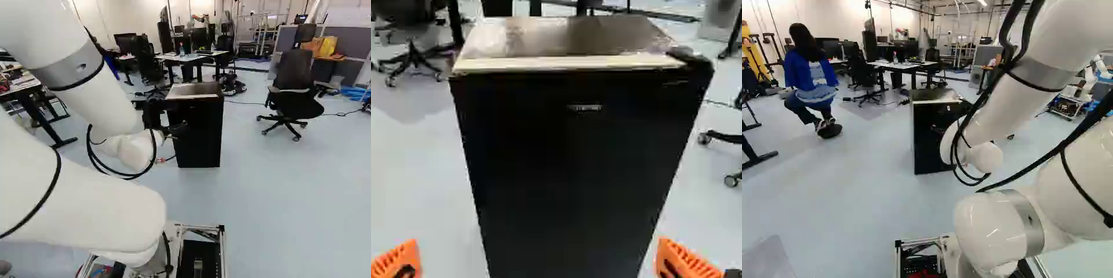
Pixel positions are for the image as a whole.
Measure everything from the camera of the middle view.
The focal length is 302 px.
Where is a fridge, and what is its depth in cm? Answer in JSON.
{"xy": [577, 181], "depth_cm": 66.6}
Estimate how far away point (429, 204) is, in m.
1.402
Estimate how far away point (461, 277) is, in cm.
110.0
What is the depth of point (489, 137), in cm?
58.6
